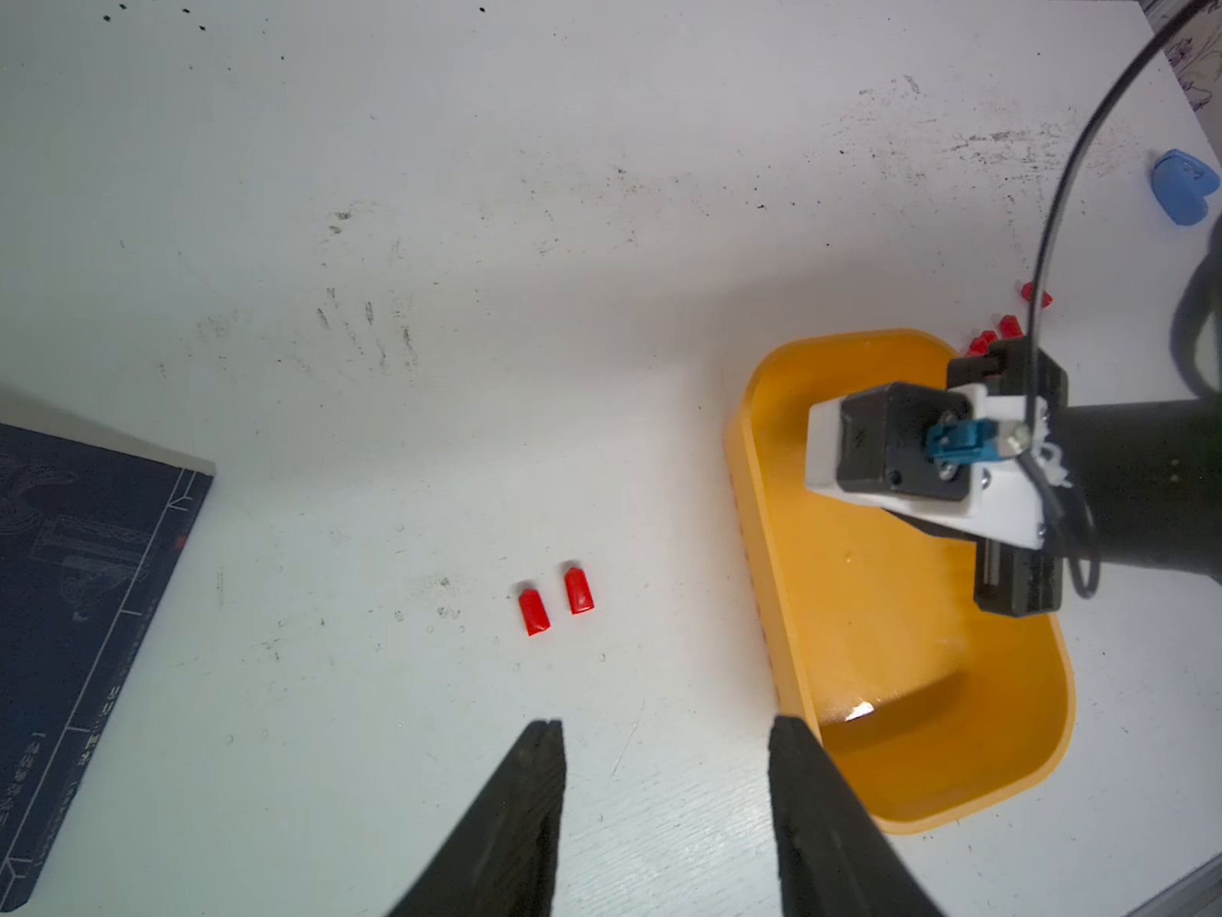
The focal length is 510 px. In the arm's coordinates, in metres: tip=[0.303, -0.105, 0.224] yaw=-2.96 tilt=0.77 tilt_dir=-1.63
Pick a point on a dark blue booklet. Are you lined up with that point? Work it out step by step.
Dark blue booklet: at (70, 520)
Spot straight below the gripper: (588, 650)
Gap right in the picture ≈ -0.251 m
Gap up in the picture ≈ 0.061 m
Picture right, in the arm's axes = (cos(yaw), sin(yaw)) = (cos(-2.96), sin(-2.96)) = (-0.984, -0.181)
Picture up, in the arm's axes = (-sin(yaw), cos(yaw)) = (0.181, -0.984)
Move = gap right × picture right + gap up × picture up = -0.251 × (-0.984, -0.181) + 0.061 × (0.181, -0.984) = (0.258, -0.015) m
Goal = tip + move = (0.303, -0.105) + (0.258, -0.015) = (0.561, -0.120) m
Distance to move = √(0.258² + (-0.015)²) = 0.258 m
Lined up (within 0.02 m)? 0.258 ≥ 0.02, so no
